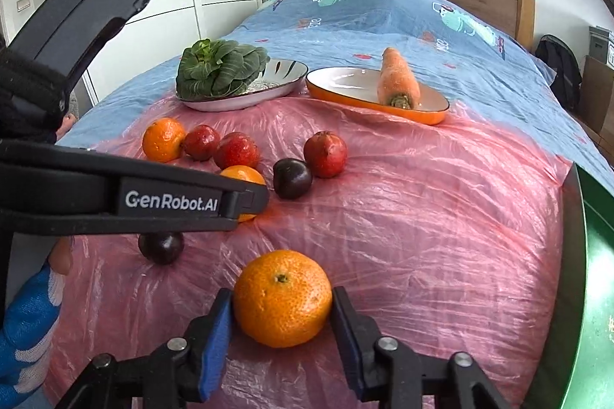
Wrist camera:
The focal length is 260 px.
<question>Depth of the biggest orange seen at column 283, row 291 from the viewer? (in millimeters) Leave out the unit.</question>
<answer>100</answer>
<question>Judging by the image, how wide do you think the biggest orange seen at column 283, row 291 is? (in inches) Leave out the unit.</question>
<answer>1.6</answer>
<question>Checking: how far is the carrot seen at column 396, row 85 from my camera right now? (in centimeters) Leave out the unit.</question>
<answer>22.0</answer>
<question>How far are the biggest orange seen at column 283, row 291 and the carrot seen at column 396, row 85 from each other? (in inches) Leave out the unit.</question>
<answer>9.4</answer>
